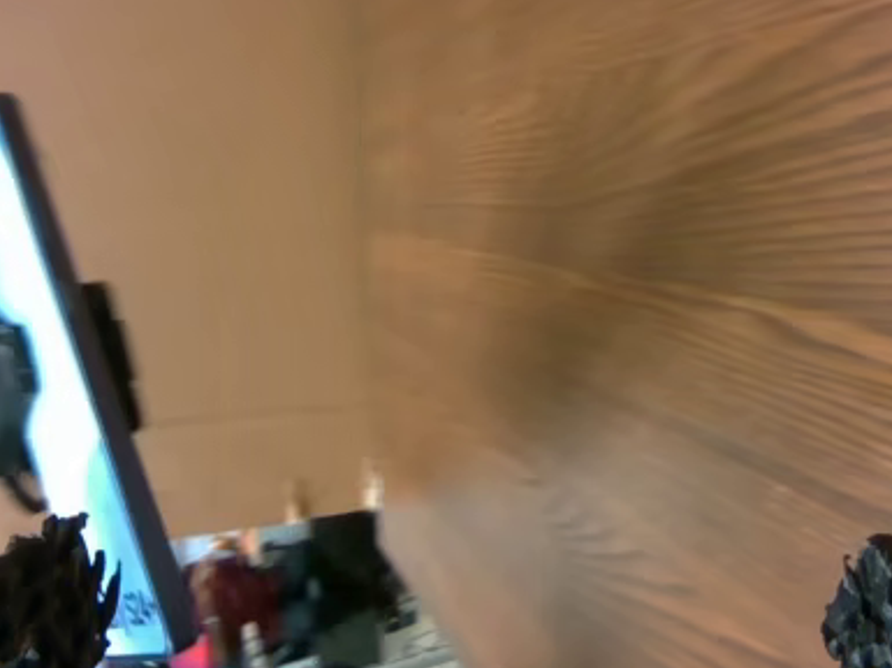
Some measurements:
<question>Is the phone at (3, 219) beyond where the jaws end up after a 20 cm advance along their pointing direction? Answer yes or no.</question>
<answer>no</answer>
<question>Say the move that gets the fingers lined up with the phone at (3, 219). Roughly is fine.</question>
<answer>Go 13 cm to the left and 1 cm up.</answer>
